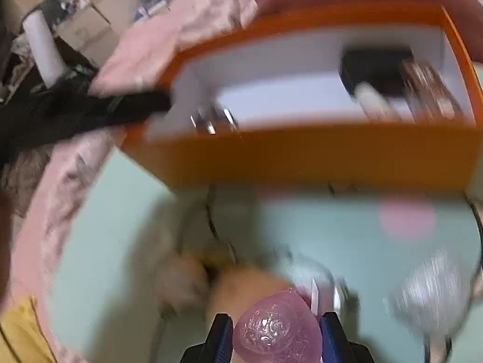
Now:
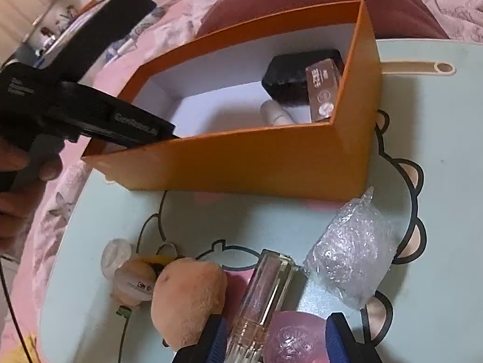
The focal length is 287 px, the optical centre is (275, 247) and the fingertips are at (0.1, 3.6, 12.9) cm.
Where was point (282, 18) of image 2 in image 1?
[365, 13]
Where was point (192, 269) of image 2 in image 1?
[253, 275]
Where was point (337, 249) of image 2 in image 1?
[425, 292]
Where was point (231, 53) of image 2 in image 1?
[300, 38]
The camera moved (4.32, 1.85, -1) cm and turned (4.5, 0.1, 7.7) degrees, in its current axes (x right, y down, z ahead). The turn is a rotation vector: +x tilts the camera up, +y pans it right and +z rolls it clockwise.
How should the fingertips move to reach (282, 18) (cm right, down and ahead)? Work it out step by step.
Same point in image 1: (365, 13)
Lens distortion: too large to triangulate
Estimated depth ≈ 17.1 cm
Right of the camera ≈ 0.6 cm
Down from the camera ≈ -17.8 cm
Offset = (right, down, depth) − fingertips = (0.6, -17.8, 17.1) − (0.1, 3.6, 12.9) = (0.5, -21.4, 4.2) cm
Between the fingers? no
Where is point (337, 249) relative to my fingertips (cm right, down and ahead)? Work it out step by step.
Same point in image 1: (425, 292)
Lens distortion: too large to triangulate
Estimated depth ≈ 12.3 cm
Right of the camera = (x − centre x) × depth ÷ focal length = (337 − 275) × 12.3 ÷ 287 = 2.7 cm
Down from the camera = (y − centre y) × depth ÷ focal length = (249 − 247) × 12.3 ÷ 287 = 0.1 cm
Offset = (right, down, depth) − fingertips = (2.7, 0.1, 12.3) − (0.1, 3.6, 12.9) = (2.6, -3.5, -0.6) cm
Between the fingers? no
